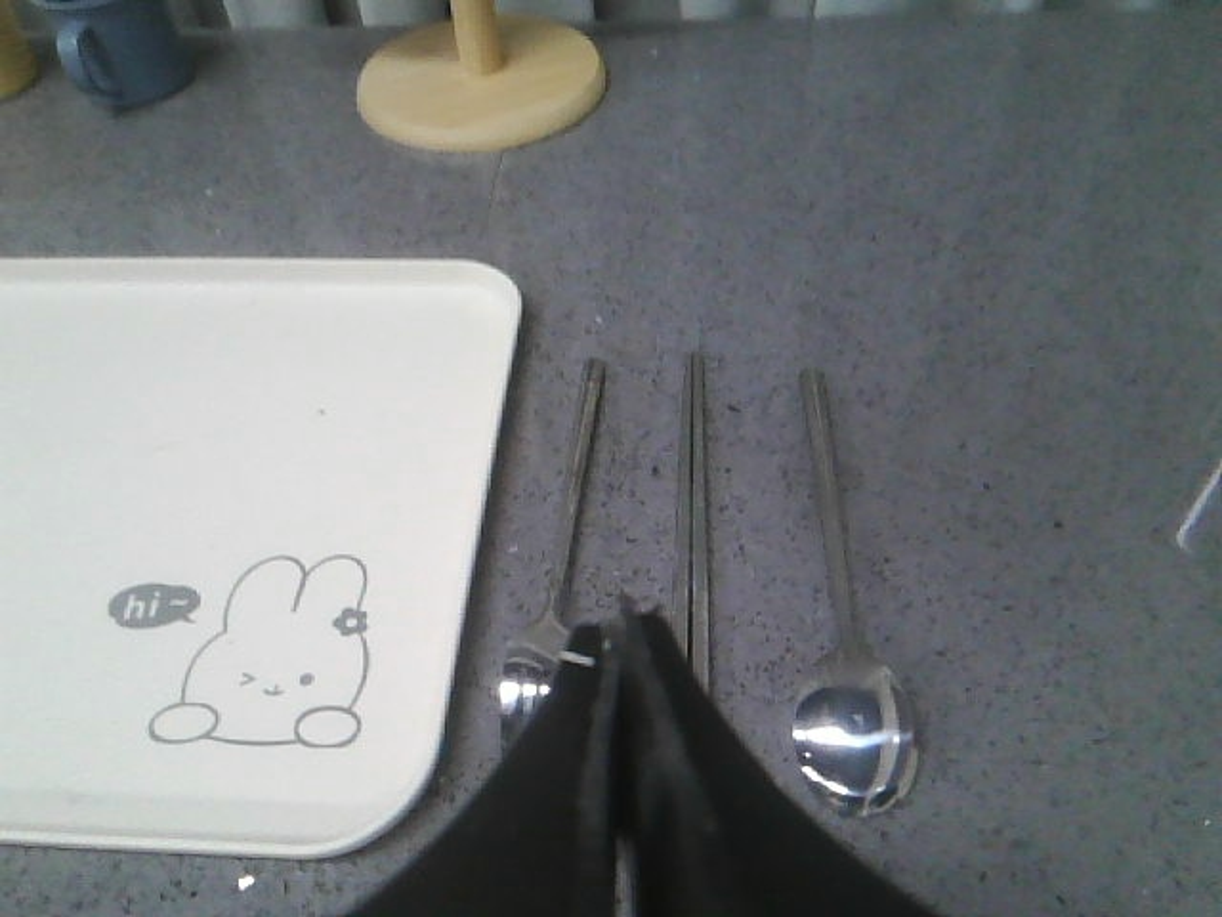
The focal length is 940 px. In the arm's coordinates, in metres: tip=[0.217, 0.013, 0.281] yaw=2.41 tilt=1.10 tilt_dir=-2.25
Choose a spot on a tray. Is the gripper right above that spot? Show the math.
Tray: at (249, 447)
Going straight down, the gripper lands: below the picture
Error right in the picture ≈ -0.166 m
Error up in the picture ≈ 0.198 m
Picture right, in the arm's axes = (cos(yaw), sin(yaw)) = (cos(2.41), sin(2.41)) = (-0.744, 0.668)
Picture up, in the arm's axes = (-sin(yaw), cos(yaw)) = (-0.668, -0.744)
Move = error right × picture right + error up × picture up = -0.166 × (-0.744, 0.668) + 0.198 × (-0.668, -0.744) = (-0.009, -0.258) m
Target = tip + move = (0.217, 0.013) + (-0.009, -0.258) = (0.208, -0.245) m
Distance to move = √((-0.009)² + (-0.258)²) = 0.258 m
Lined up (within 0.02 m)? 0.258 ≥ 0.02, so no
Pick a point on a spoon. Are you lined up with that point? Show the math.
Spoon: at (854, 717)
Going straight down, the gripper lands: below the picture
Error right in the picture ≈ 0.055 m
Error up in the picture ≈ 0.078 m
Picture right, in the arm's axes = (cos(yaw), sin(yaw)) = (cos(2.41), sin(2.41)) = (-0.744, 0.668)
Picture up, in the arm's axes = (-sin(yaw), cos(yaw)) = (-0.668, -0.744)
Move = error right × picture right + error up × picture up = 0.055 × (-0.744, 0.668) + 0.078 × (-0.668, -0.744) = (-0.093, -0.021) m
Target = tip + move = (0.217, 0.013) + (-0.093, -0.021) = (0.124, -0.008) m
Distance to move = √((-0.093)² + (-0.021)²) = 0.095 m
Lined up (within 0.02 m)? 0.095 ≥ 0.02, so no
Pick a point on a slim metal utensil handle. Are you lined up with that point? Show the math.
Slim metal utensil handle: at (816, 400)
Going straight down, the gripper lands: below the picture
Error right in the picture ≈ 0.064 m
Error up in the picture ≈ 0.213 m
Picture right, in the arm's axes = (cos(yaw), sin(yaw)) = (cos(2.41), sin(2.41)) = (-0.744, 0.668)
Picture up, in the arm's axes = (-sin(yaw), cos(yaw)) = (-0.668, -0.744)
Move = error right × picture right + error up × picture up = 0.064 × (-0.744, 0.668) + 0.213 × (-0.668, -0.744) = (-0.190, -0.116) m
Target = tip + move = (0.217, 0.013) + (-0.190, -0.116) = (0.027, -0.103) m
Distance to move = √((-0.190)² + (-0.116)²) = 0.223 m
Lined up (within 0.02 m)? 0.223 ≥ 0.02, so no
